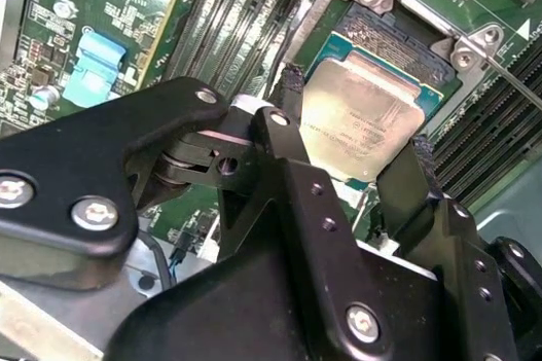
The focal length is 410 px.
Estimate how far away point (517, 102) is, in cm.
17.1
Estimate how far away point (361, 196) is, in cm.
20.4
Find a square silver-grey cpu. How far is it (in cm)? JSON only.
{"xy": [368, 124], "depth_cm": 14.5}
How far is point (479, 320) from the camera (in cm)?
7.6
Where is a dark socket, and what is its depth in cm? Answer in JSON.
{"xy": [391, 32], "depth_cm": 15.9}
